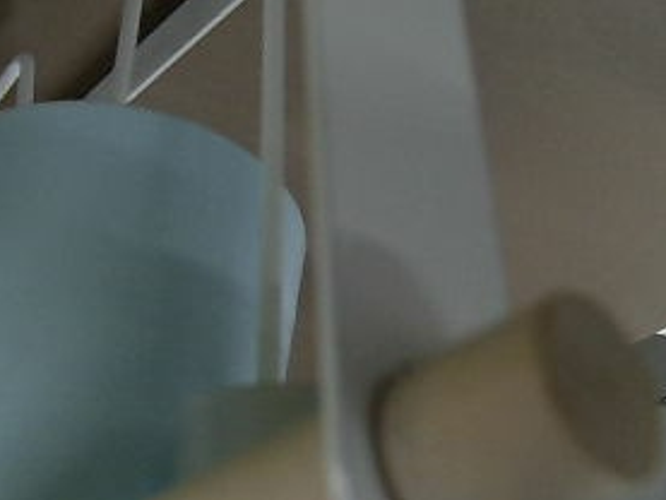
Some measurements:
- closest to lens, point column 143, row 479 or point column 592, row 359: point column 592, row 359
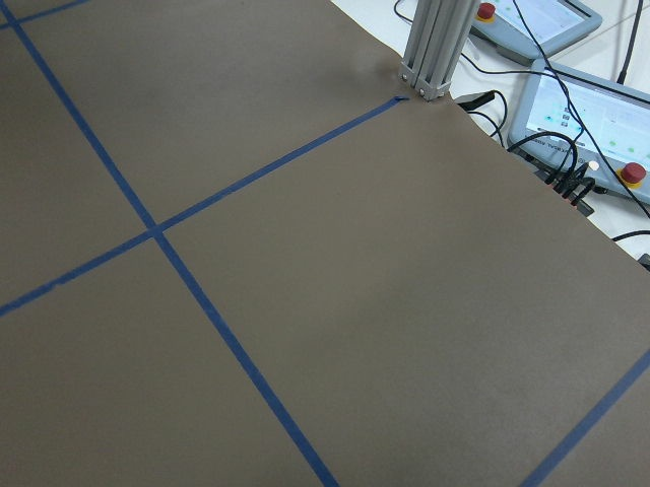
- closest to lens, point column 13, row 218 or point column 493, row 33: point column 13, row 218
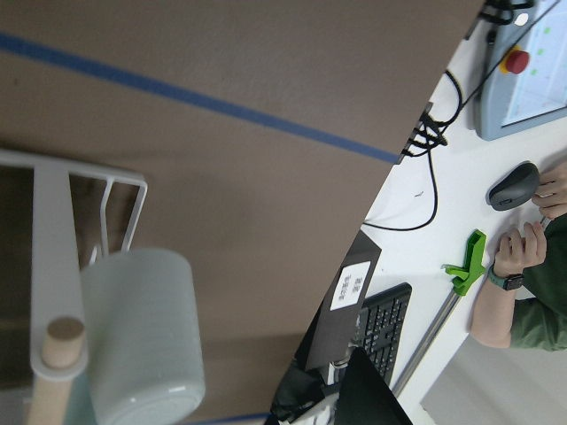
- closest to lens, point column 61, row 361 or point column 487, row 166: point column 61, row 361
